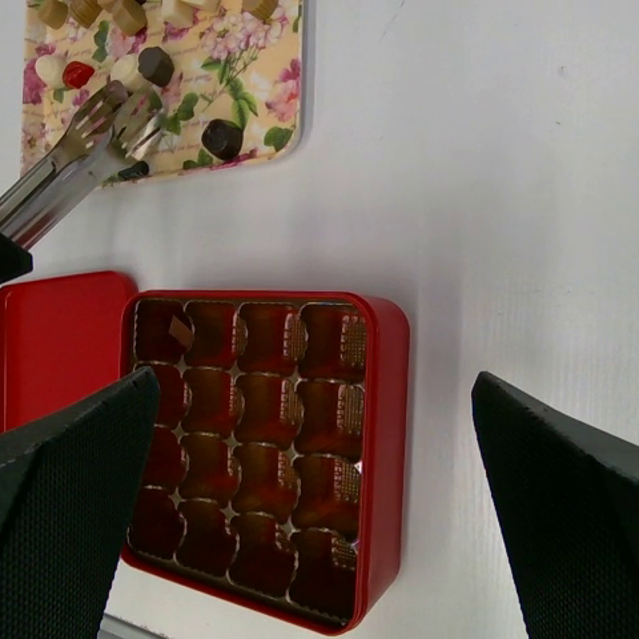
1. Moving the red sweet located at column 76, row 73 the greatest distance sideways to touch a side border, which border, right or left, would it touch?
Right.
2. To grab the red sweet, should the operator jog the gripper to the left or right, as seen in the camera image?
Left.
